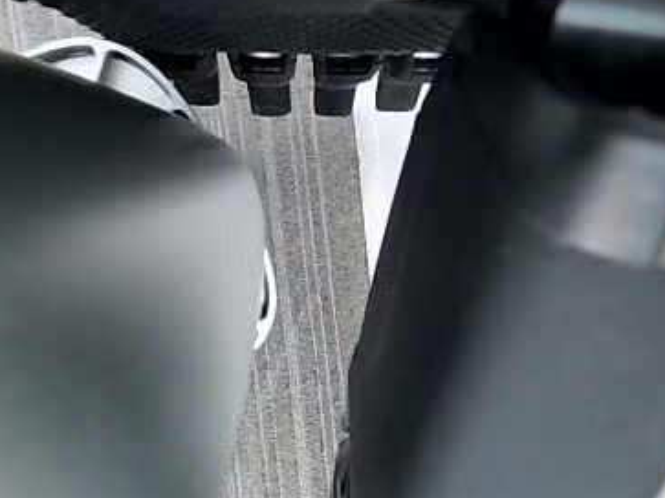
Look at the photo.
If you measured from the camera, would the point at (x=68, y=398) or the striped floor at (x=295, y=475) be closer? The point at (x=68, y=398).
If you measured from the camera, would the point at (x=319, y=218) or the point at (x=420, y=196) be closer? The point at (x=420, y=196).
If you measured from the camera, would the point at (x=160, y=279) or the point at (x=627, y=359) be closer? The point at (x=627, y=359).
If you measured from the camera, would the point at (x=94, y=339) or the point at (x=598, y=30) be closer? The point at (x=598, y=30).
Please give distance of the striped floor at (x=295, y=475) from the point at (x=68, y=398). 63.9 centimeters.
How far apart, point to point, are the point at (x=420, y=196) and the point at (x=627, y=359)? 2.7 centimeters.
